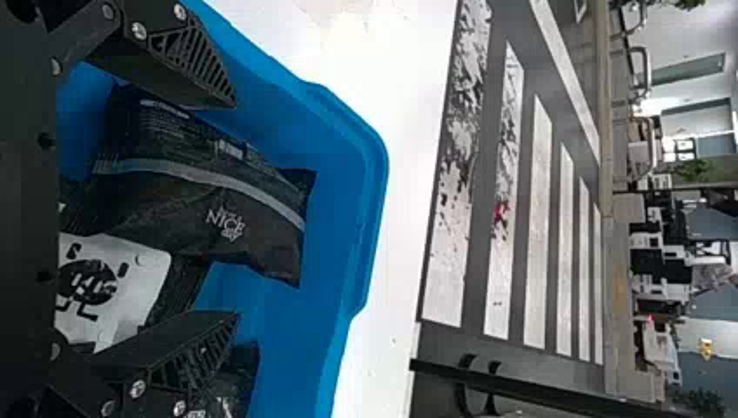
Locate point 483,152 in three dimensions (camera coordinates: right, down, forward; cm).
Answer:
(72.4, -36.7, 251.4)

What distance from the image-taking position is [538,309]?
3.197m

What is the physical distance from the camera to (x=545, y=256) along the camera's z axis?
11.328 ft

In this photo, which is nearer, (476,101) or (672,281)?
(476,101)

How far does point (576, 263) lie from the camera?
172.76 inches

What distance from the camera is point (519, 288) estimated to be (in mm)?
2865

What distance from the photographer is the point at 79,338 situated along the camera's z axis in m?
0.174

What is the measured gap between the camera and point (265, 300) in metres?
0.258

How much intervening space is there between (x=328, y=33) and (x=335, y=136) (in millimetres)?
143

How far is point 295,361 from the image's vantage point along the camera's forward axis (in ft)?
0.765

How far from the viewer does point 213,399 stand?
0.670 ft

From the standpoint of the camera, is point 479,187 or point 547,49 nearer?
point 479,187

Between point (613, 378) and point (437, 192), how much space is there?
5.061 metres

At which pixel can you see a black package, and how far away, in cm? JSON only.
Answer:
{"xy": [253, 227], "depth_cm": 21.6}

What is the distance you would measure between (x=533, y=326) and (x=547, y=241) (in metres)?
0.861

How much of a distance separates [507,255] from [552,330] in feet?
4.140

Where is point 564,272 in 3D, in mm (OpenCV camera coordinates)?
(1981, 677, 3908)

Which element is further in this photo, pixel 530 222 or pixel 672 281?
pixel 672 281
